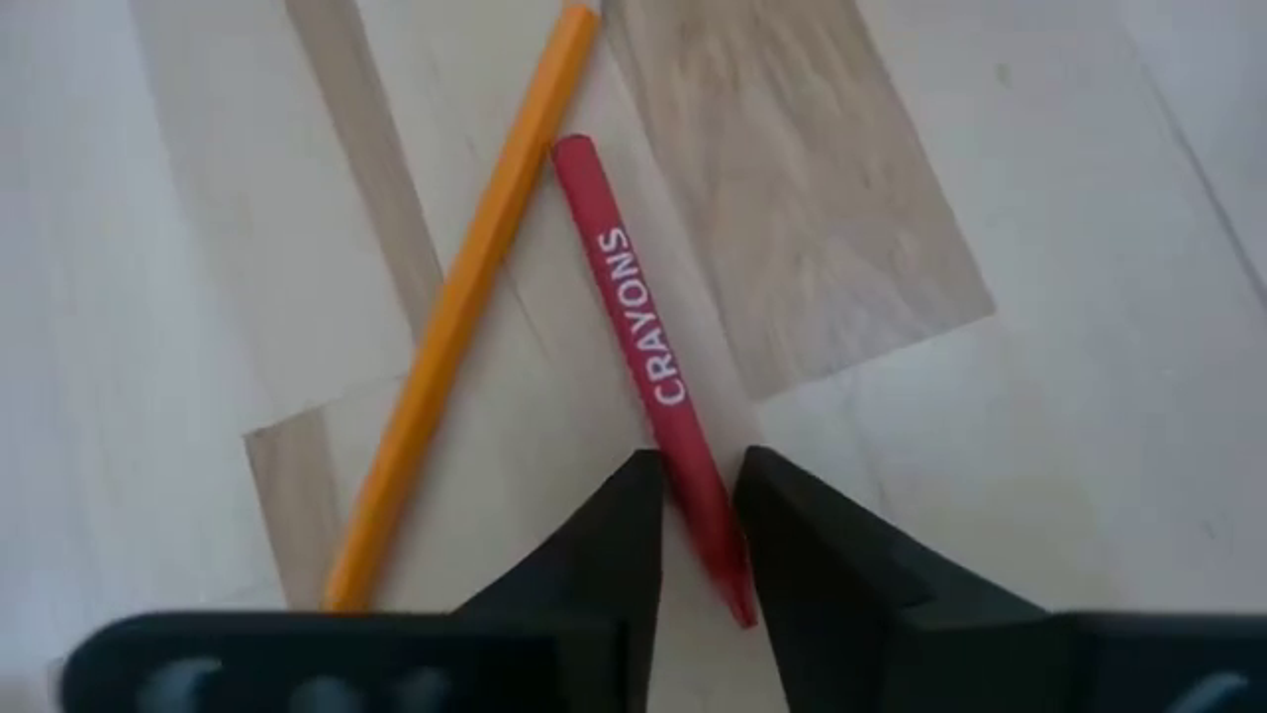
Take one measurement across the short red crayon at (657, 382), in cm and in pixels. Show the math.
Physical size ≈ 7.2 cm
Edge pixels: (567, 138), (748, 626)
Size in pixels = sqrt((748 - 567)^2 + (626 - 138)^2) = 520 px
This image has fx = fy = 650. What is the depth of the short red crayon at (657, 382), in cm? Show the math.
Distance from the camera = focal length * physical size / size in pixels = 650 * 7.2 / 520 = 9.0 cm
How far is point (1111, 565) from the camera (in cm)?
9.4
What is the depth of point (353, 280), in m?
0.090
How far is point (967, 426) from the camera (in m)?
0.094
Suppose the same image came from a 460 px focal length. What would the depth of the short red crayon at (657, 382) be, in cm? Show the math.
Distance from the camera = focal length * physical size / size in pixels = 460 * 7.2 / 520 = 6.4 cm
